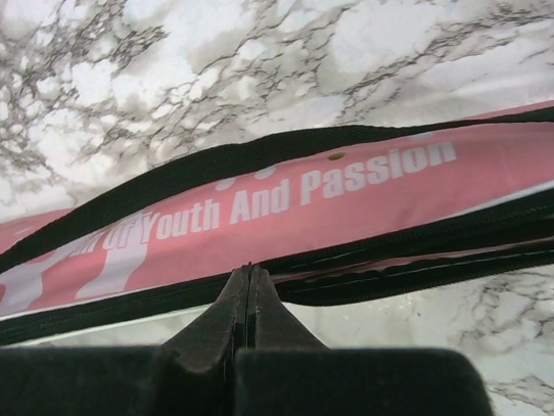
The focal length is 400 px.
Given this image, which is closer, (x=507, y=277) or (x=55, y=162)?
(x=507, y=277)

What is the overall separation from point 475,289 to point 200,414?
0.227 m

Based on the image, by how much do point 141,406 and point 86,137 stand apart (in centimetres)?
40.5

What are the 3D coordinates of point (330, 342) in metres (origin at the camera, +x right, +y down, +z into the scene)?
(0.039, 0.098, 0.287)

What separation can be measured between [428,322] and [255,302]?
185 millimetres

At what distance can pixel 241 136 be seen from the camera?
305 mm

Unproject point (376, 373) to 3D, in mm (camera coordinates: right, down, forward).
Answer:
(8, 14, 32)

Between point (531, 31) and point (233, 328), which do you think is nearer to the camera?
point (233, 328)

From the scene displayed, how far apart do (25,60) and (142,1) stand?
17.7cm

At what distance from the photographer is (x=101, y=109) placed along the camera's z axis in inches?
14.72

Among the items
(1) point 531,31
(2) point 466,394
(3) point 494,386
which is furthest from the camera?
(3) point 494,386

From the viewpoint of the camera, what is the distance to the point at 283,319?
0.094 metres

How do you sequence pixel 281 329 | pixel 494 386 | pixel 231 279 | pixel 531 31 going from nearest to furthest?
pixel 281 329 → pixel 231 279 → pixel 531 31 → pixel 494 386

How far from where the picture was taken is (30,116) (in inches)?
16.89

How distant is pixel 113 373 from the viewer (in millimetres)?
32

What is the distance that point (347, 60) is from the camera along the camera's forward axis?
261 millimetres

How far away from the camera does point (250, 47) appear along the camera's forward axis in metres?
0.293

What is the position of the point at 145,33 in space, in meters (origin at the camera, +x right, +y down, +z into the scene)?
(-0.110, -0.146, 0.338)

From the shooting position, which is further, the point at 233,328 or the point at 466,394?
the point at 233,328

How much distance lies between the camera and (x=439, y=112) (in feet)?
0.782

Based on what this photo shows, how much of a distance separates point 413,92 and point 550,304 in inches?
5.62

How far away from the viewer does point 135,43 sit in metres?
0.345

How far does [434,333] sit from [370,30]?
7.64 inches
